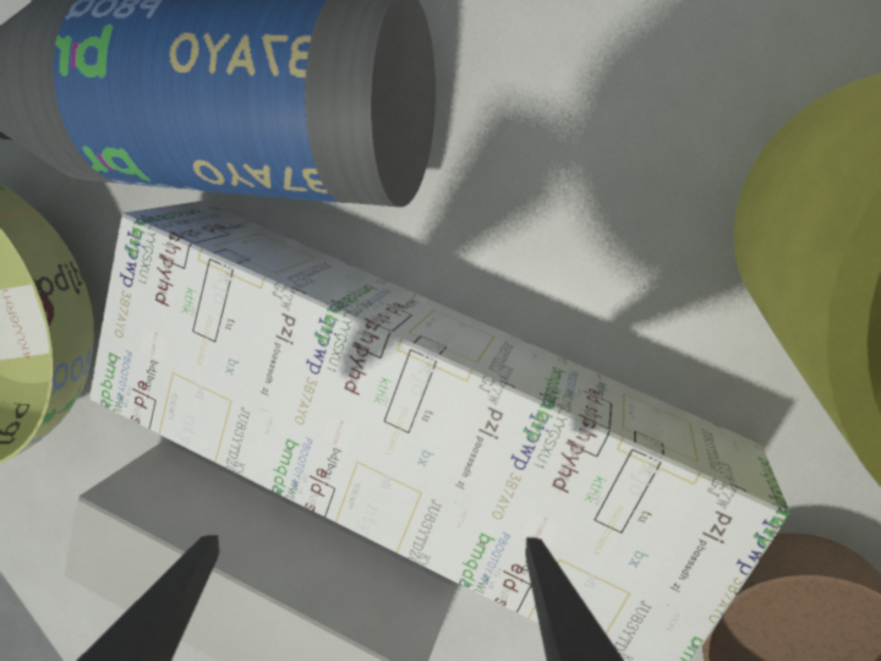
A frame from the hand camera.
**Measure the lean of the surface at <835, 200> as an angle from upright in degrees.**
~0°

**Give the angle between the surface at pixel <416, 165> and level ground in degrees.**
~90°

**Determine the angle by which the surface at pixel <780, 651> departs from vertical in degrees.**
~90°

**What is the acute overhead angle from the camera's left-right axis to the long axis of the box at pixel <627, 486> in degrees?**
~20°

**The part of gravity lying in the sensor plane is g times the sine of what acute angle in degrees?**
~22°

